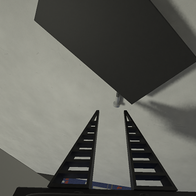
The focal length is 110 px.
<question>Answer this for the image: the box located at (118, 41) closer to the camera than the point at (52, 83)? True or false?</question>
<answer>True.</answer>
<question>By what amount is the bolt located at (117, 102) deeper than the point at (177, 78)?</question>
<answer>4.0 cm.</answer>
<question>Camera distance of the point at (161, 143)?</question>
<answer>19.2 cm.</answer>
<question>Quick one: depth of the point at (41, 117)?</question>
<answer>27.2 cm.</answer>
